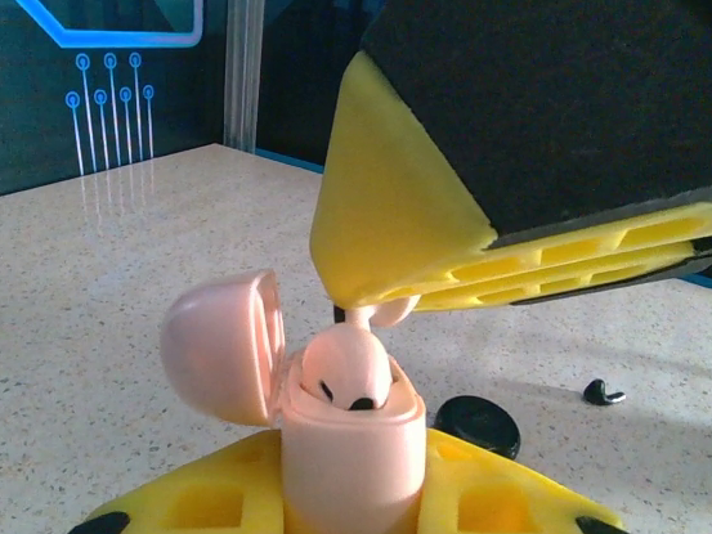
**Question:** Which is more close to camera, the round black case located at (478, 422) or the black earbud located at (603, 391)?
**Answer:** The round black case is nearer the lens.

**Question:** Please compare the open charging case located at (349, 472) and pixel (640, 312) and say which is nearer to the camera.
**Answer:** That would be the open charging case located at (349, 472).

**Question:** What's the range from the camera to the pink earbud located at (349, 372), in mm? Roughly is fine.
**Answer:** Roughly 68 mm.

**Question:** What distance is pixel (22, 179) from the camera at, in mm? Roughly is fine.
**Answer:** 521 mm.

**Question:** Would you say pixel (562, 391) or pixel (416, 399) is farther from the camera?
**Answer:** That's pixel (562, 391).

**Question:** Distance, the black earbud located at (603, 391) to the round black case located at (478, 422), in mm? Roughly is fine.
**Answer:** I'd say 115 mm.

